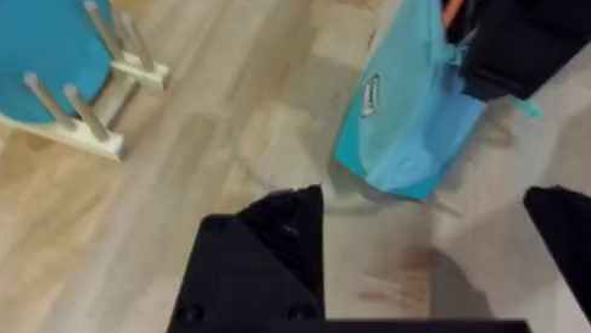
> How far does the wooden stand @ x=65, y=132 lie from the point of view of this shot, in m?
0.327 m or so.
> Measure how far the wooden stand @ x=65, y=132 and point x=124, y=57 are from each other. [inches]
Best guess: 2.9 in.
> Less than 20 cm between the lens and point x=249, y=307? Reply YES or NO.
YES
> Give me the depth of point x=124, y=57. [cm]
Roughly 35.8 cm from the viewpoint.
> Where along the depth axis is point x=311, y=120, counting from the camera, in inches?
I'd say 14.2 in.
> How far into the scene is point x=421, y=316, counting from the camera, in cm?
29.6 cm or so.
